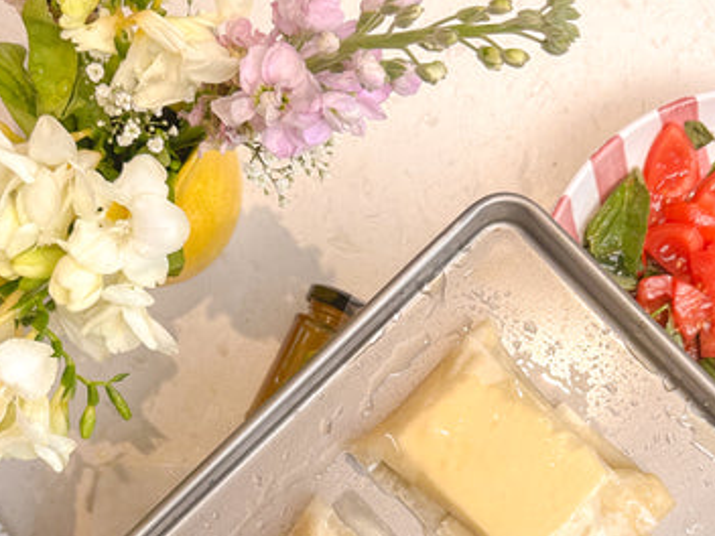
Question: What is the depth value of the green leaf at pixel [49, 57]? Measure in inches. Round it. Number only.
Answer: 19

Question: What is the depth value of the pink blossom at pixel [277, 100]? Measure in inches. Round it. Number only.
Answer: 18

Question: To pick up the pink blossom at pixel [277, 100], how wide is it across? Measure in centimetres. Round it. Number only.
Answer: 4

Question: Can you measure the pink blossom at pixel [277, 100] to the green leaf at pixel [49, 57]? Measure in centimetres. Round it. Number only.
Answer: 8

